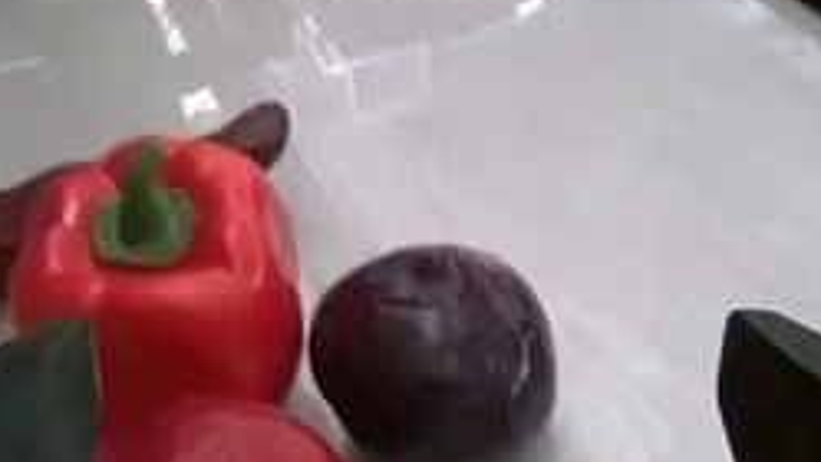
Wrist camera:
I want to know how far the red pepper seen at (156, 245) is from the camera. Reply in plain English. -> From where the picture was taken, the red pepper seen at (156, 245) is about 27.2 cm away.
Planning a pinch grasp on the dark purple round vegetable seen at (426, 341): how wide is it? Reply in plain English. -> The true width of the dark purple round vegetable seen at (426, 341) is 5.7 cm.
